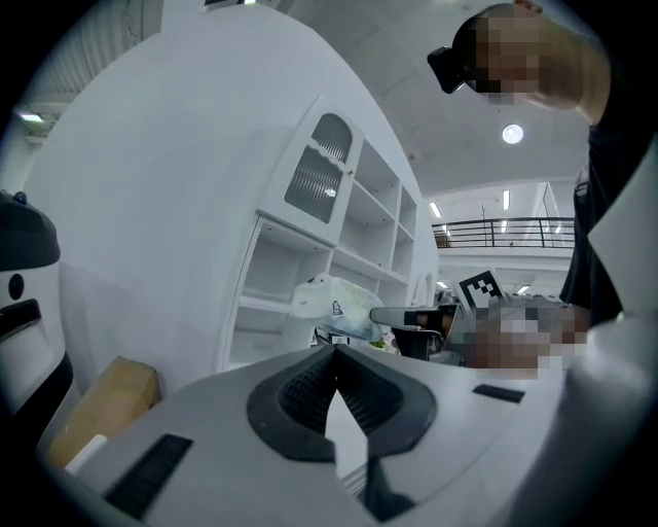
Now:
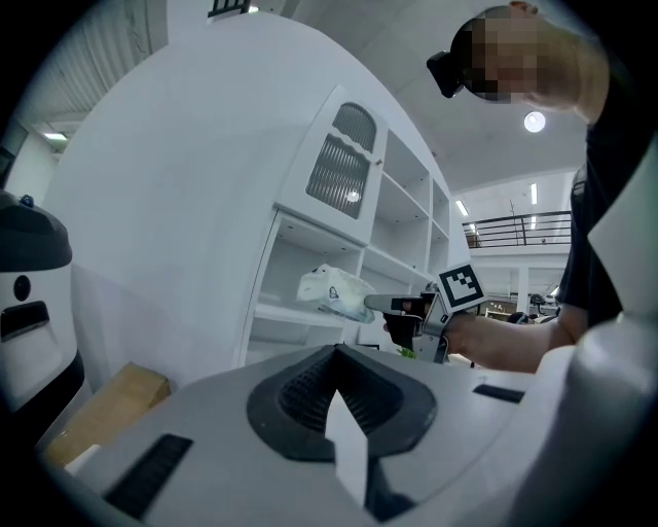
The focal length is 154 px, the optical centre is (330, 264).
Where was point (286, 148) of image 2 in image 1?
[268, 156]
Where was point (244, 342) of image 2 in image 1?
[229, 334]
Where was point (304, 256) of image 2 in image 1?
[280, 253]
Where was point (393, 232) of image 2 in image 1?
[363, 233]
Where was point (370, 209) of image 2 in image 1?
[340, 215]
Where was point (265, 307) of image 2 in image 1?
[245, 298]
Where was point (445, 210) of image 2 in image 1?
[413, 214]
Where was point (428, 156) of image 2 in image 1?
[402, 162]
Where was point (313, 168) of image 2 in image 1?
[291, 177]
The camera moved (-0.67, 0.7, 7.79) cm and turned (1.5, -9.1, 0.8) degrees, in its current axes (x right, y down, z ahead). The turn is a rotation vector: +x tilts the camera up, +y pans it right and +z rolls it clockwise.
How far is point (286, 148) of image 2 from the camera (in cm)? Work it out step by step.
In image 1: (268, 156)
Lens distortion: too large to triangulate
Depth by eye ≈ 40.3 cm
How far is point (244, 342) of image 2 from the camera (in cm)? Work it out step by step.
In image 1: (229, 334)
Lens distortion: too large to triangulate
Depth by eye ≈ 31.5 cm
